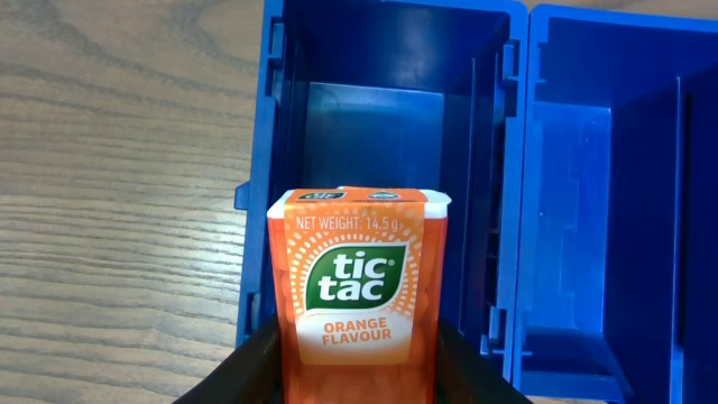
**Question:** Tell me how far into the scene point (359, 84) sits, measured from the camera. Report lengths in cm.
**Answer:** 20.8

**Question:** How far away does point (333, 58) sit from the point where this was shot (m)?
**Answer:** 0.179

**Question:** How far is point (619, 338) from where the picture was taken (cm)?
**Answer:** 19.6

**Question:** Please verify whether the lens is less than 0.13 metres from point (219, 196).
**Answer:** No.

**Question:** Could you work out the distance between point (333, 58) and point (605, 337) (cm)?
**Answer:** 21.4

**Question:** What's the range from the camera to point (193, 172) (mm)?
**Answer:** 210

